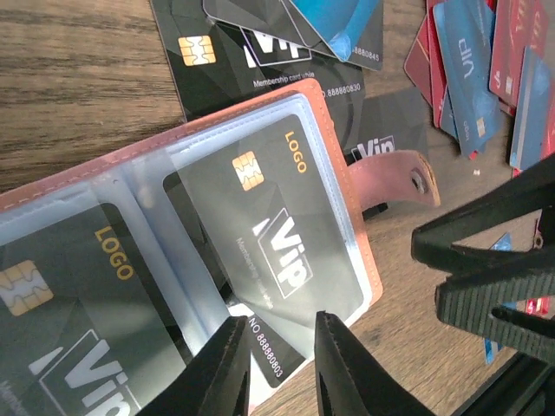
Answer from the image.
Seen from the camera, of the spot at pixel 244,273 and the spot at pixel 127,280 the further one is the spot at pixel 244,273.
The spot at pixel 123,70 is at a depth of 9.7 centimetres.
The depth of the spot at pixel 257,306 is 11.6 centimetres.
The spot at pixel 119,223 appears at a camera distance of 8.8 centimetres.
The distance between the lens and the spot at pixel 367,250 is 14.9 centimetres.
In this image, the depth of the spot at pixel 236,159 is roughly 10.7 centimetres.
